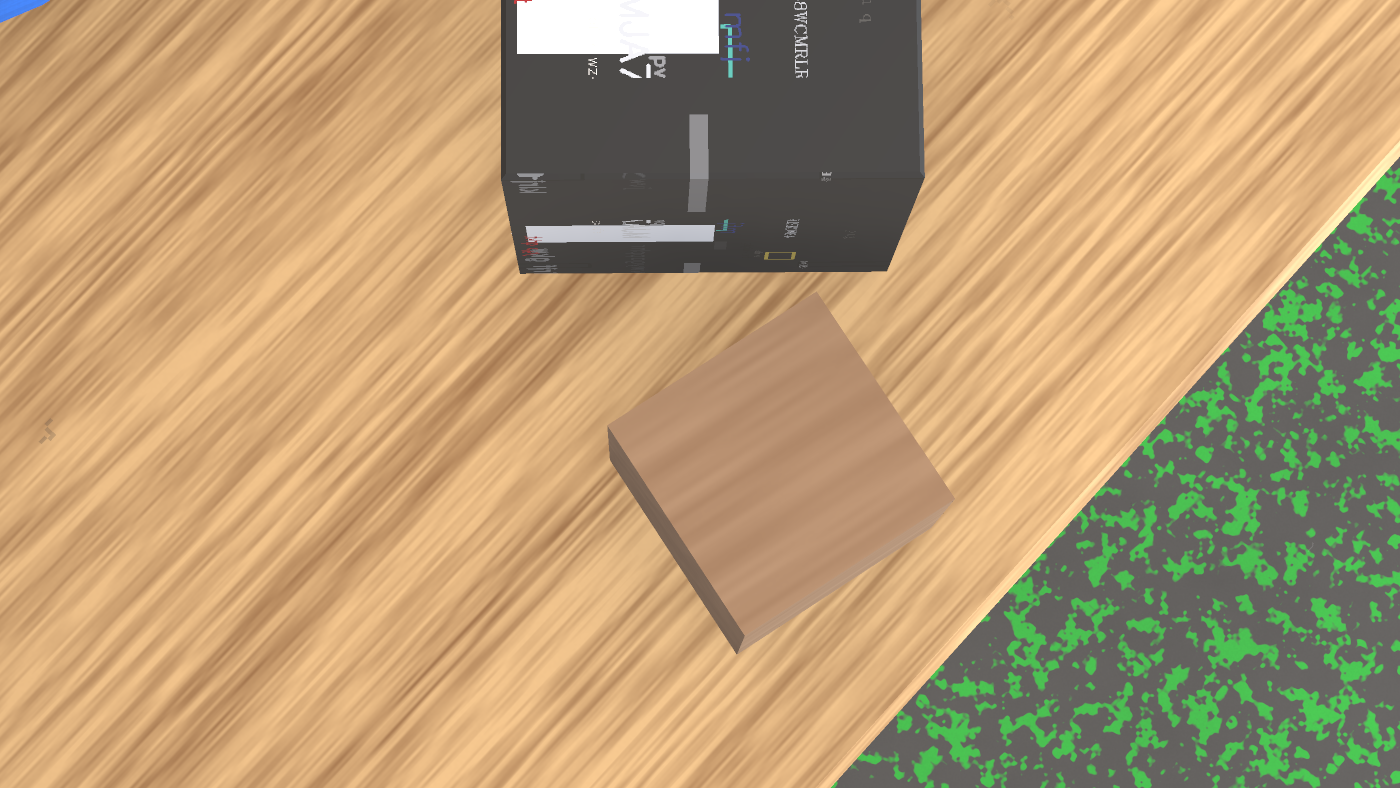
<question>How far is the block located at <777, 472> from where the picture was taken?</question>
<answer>roughly 48.4 centimeters</answer>
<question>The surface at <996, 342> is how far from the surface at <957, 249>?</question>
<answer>roughly 1.8 centimeters</answer>
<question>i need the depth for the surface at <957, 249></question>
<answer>roughly 53.3 centimeters</answer>
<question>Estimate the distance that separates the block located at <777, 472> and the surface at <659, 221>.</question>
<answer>roughly 4.6 centimeters</answer>
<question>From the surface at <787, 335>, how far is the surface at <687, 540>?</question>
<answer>roughly 3.8 centimeters</answer>
